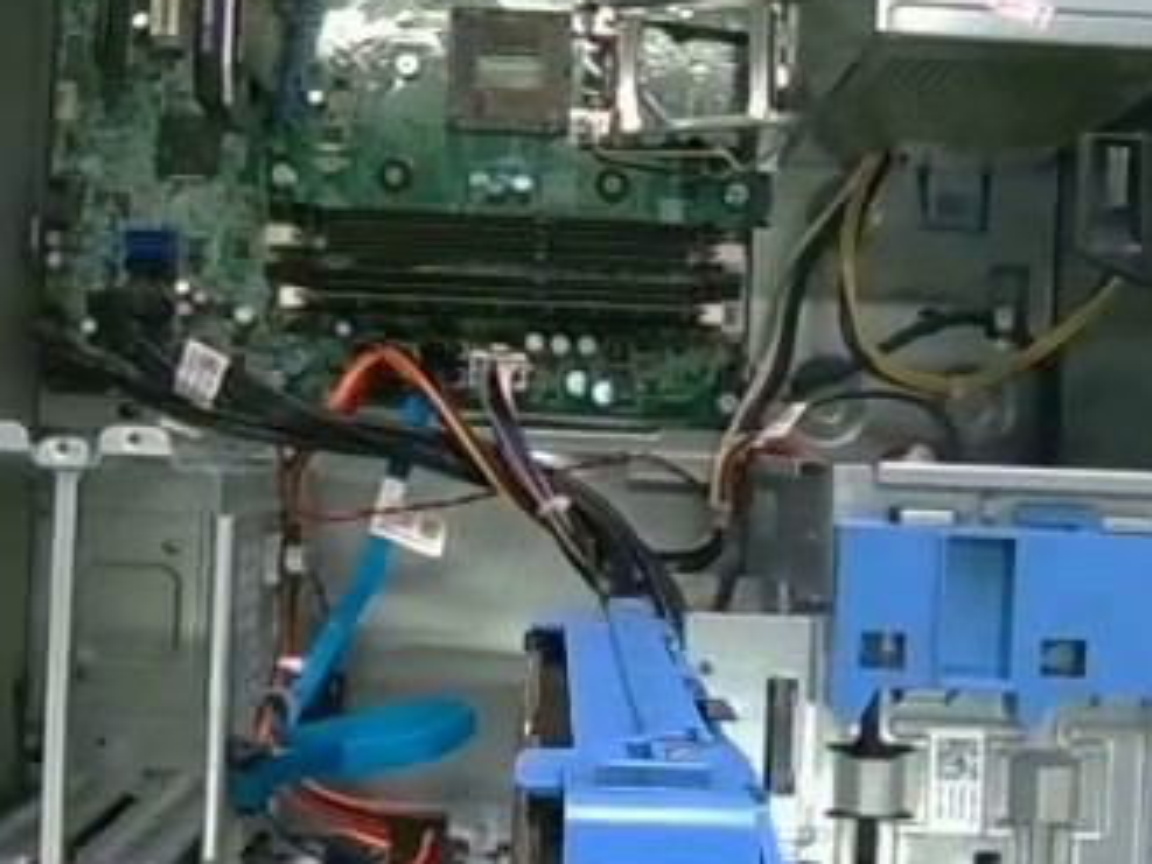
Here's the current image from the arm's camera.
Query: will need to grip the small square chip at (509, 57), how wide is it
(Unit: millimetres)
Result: 40
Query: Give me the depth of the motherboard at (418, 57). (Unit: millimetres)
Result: 480
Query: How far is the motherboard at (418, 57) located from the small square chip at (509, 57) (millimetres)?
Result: 32
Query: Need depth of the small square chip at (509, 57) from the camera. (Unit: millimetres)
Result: 479
